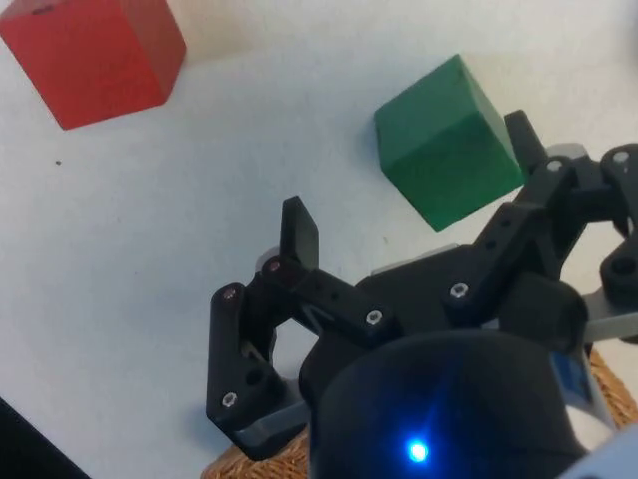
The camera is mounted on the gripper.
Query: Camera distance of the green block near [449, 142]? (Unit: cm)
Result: 25.7
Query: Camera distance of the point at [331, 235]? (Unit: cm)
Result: 36.5
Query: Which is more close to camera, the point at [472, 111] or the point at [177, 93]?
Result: point at [472, 111]
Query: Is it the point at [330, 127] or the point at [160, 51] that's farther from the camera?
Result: point at [330, 127]
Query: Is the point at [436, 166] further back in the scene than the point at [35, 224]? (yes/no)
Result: no
